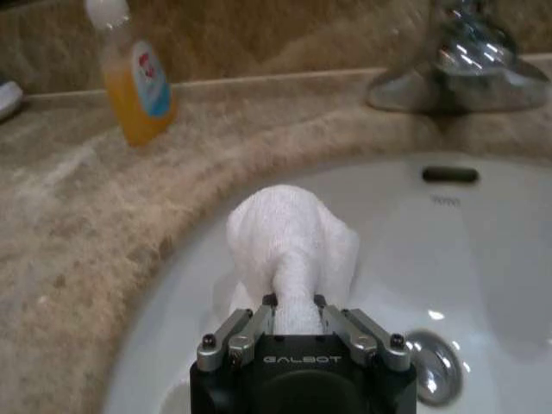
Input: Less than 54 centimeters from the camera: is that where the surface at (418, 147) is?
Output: Yep
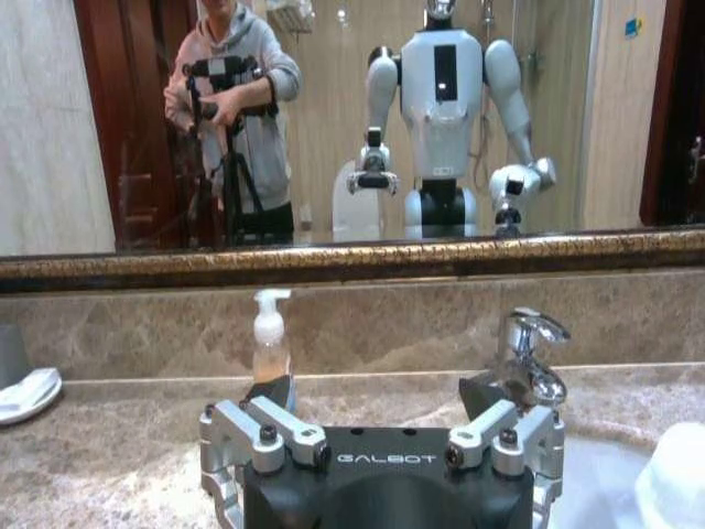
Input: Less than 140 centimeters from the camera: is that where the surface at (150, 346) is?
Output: Yep
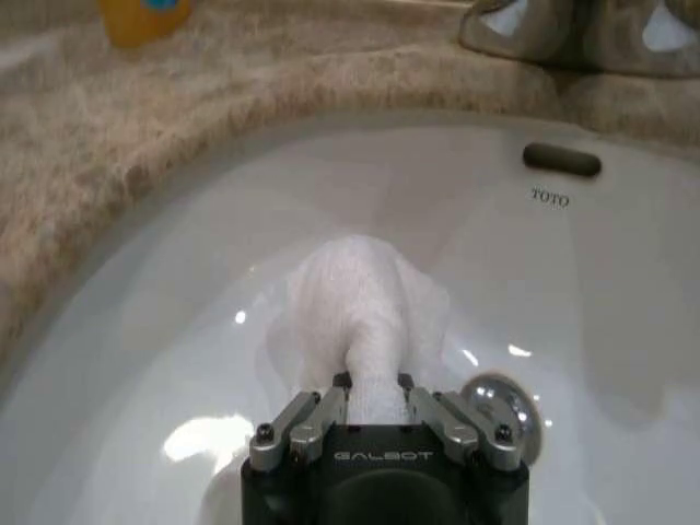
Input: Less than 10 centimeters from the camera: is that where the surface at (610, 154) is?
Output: Nope
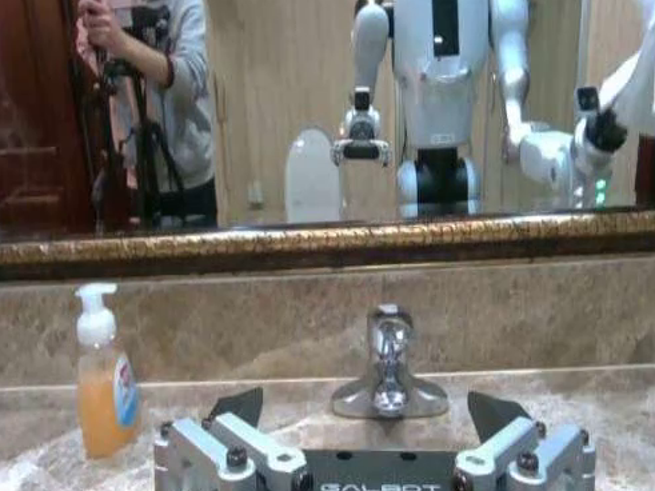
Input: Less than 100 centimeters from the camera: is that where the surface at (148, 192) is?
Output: Nope
